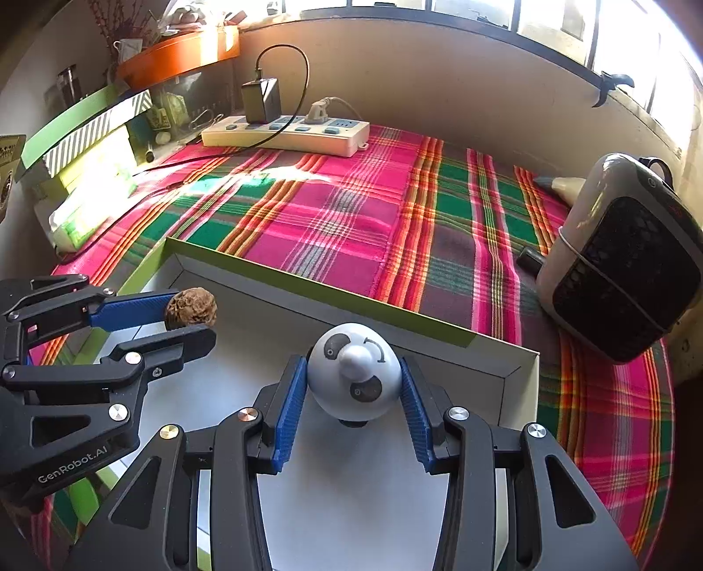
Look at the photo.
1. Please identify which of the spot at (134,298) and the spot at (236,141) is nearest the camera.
spot at (134,298)
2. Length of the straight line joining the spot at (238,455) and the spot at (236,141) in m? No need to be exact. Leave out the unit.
0.39
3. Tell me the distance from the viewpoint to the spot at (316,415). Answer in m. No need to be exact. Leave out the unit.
0.13
